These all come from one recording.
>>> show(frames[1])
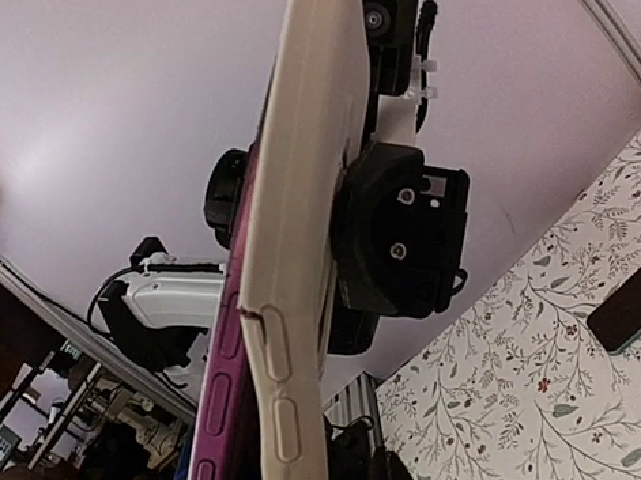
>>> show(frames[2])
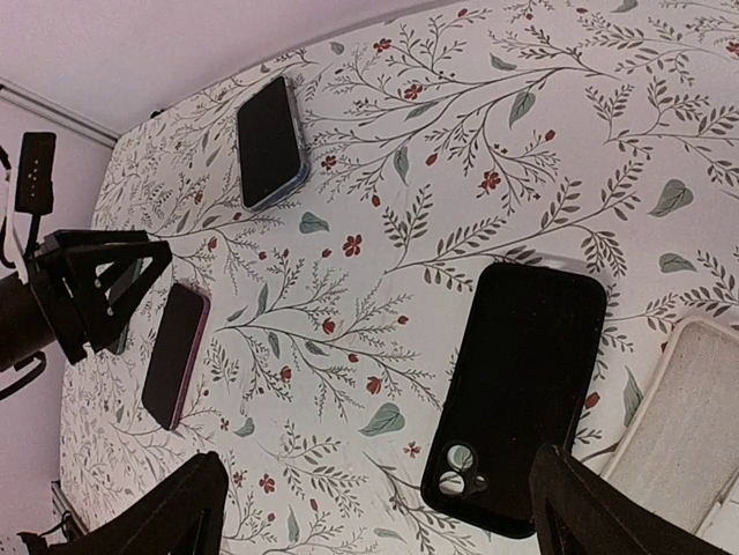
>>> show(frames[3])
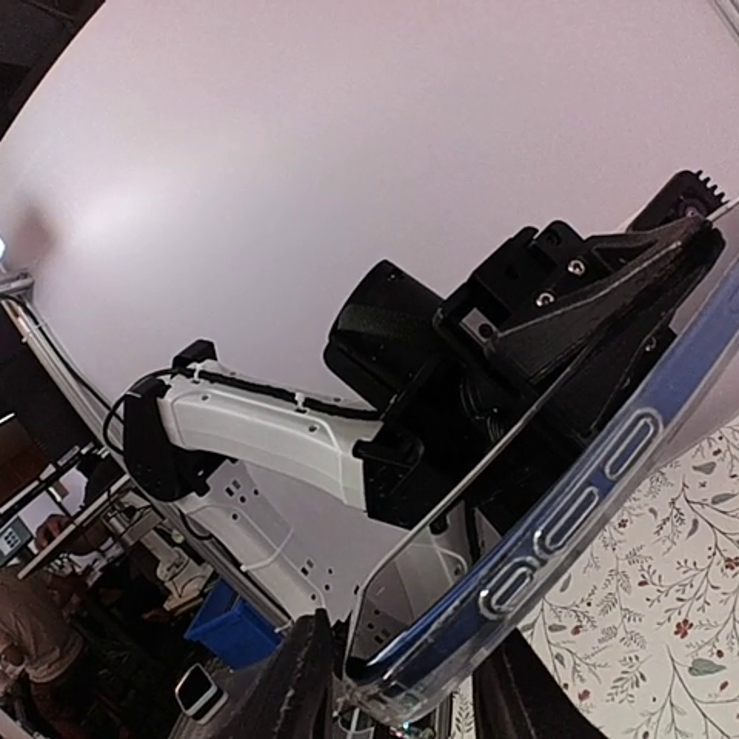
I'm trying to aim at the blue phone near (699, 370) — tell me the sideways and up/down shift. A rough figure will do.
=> Right: 50 mm, then up: 53 mm.
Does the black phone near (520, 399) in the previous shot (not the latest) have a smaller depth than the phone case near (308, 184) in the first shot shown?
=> No.
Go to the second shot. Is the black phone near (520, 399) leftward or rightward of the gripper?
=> Right.
